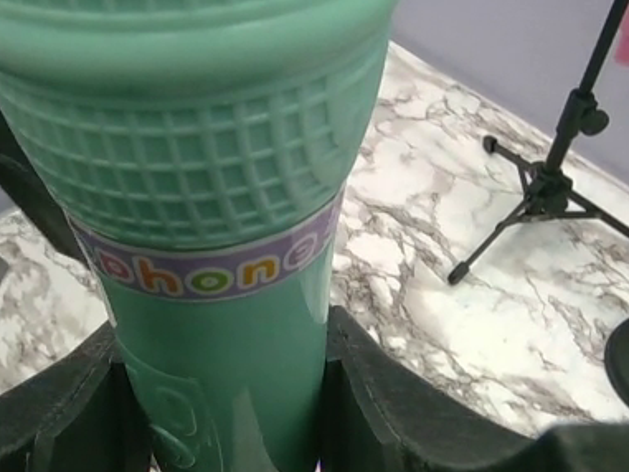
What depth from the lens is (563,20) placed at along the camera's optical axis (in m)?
0.655

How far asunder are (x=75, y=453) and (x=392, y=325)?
50.5 centimetres

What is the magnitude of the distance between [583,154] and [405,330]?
307 millimetres

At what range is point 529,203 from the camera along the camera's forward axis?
1.981 feet

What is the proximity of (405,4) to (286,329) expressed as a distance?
2.578 feet

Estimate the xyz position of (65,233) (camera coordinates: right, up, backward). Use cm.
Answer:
(-7.9, 0.1, -20.0)

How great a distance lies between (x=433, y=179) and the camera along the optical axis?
0.685 m

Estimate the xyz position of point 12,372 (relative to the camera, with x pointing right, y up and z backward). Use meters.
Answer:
(-0.257, -0.116, -0.530)

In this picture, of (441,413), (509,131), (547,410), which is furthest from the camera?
(509,131)

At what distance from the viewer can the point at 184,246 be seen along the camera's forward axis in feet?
0.242

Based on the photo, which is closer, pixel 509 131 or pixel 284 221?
pixel 284 221

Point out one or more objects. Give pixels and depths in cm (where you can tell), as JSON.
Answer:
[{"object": "green microphone", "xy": [169, 83], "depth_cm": 5.7}, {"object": "purple band", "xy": [210, 266]}]

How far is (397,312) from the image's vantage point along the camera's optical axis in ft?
1.905

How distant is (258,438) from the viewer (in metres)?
0.104

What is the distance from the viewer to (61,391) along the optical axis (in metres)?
0.090

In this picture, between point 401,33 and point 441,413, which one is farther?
point 401,33

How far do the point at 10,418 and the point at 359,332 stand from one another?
0.206 ft

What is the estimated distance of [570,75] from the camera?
682 mm
